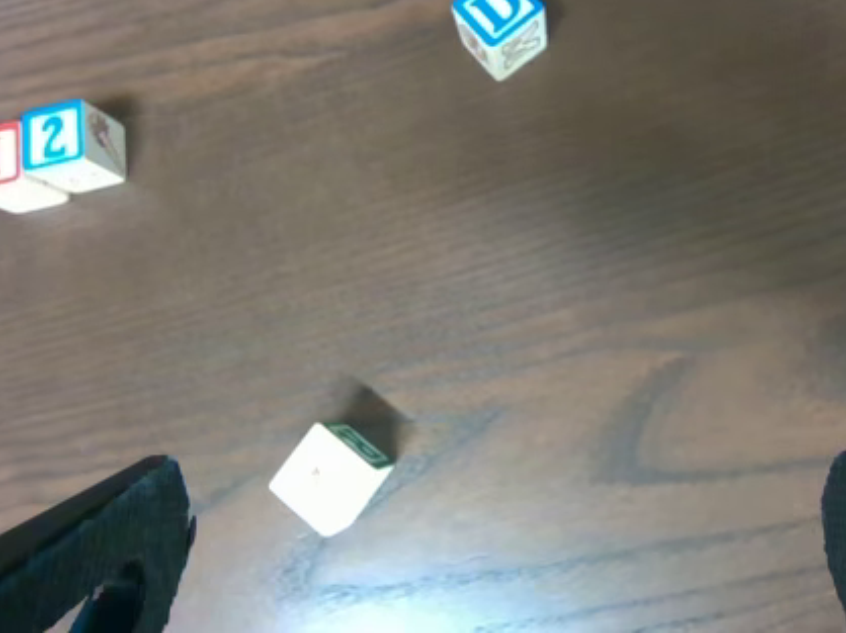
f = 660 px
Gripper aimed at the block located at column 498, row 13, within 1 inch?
No.
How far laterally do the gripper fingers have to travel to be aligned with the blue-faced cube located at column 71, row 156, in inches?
left by 7.3
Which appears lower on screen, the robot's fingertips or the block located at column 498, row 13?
The robot's fingertips.
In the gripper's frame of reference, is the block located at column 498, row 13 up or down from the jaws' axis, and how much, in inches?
up by 2.1
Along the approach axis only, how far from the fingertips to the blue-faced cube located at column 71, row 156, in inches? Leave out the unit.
8.1
